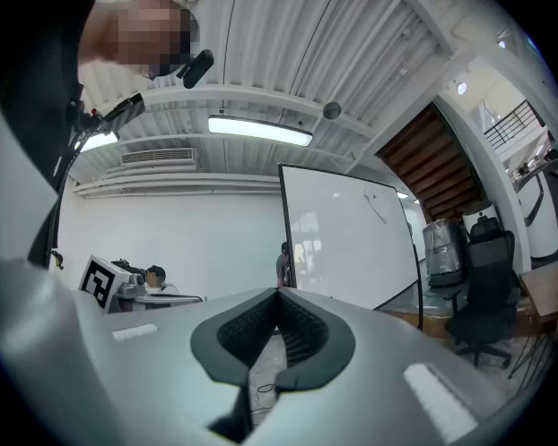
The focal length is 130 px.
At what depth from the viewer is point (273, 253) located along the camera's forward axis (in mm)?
2525

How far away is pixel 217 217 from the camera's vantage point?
2.430 meters

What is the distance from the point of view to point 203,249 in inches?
83.33

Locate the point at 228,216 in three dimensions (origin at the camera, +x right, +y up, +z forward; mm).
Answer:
(-975, 130, 2508)

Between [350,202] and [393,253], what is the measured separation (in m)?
0.502

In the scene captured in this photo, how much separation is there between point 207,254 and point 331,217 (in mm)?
2121

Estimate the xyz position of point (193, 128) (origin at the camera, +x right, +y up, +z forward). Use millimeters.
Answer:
(-1241, 1377, 1532)

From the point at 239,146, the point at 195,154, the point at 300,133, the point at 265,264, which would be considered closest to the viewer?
the point at 300,133

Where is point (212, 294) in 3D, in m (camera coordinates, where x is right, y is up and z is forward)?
(-1.064, -1.140, 1.885)

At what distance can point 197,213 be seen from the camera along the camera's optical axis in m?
2.322

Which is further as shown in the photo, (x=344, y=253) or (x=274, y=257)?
(x=274, y=257)

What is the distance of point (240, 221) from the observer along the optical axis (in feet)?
8.388

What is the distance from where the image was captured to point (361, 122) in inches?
61.79

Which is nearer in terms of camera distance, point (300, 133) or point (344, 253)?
point (344, 253)

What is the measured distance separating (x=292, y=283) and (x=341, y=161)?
2.709 m

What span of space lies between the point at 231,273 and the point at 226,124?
7.057 feet

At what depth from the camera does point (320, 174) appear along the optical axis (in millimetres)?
824

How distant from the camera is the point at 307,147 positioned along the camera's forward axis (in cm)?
189.1

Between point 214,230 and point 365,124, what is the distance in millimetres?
3090

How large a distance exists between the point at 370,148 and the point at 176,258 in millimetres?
3630

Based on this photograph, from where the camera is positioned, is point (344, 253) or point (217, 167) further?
point (217, 167)

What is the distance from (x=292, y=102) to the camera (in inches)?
47.67

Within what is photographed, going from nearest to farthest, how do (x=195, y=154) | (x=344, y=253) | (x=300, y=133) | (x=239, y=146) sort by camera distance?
(x=344, y=253) < (x=300, y=133) < (x=195, y=154) < (x=239, y=146)
